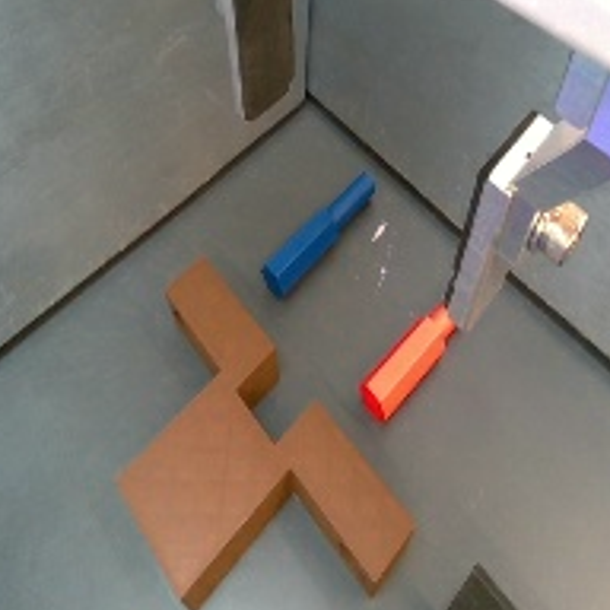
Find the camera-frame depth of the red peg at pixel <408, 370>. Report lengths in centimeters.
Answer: 29.6 centimeters
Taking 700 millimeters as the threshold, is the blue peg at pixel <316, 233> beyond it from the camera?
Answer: no
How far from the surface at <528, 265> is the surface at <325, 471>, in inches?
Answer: 7.1 inches
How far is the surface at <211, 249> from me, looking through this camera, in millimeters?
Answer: 366 millimeters
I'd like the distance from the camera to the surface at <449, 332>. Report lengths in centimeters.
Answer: 31.5 centimeters
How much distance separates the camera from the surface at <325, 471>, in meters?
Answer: 0.260 meters
